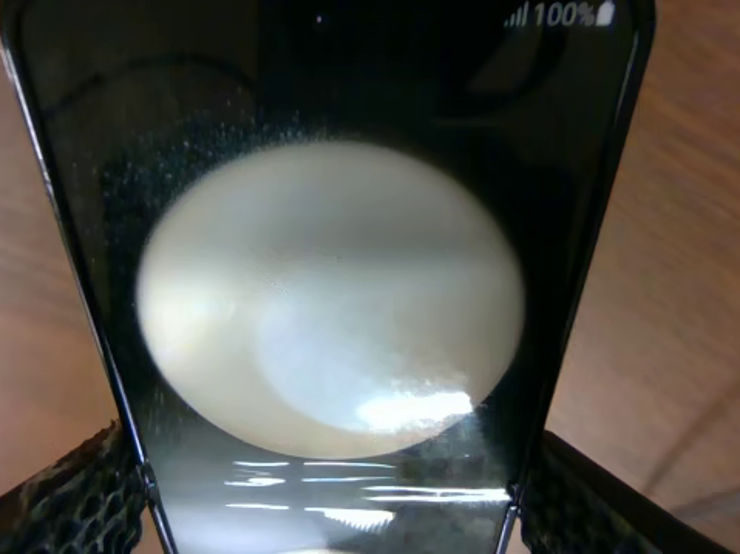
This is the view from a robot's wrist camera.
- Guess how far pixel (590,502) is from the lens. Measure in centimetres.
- 7.8cm
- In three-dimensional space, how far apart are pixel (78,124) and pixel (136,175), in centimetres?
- 1.0cm
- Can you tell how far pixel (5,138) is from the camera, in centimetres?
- 16.6cm
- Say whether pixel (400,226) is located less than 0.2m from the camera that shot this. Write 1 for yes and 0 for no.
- 1
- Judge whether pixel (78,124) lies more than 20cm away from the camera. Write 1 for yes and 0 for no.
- 0
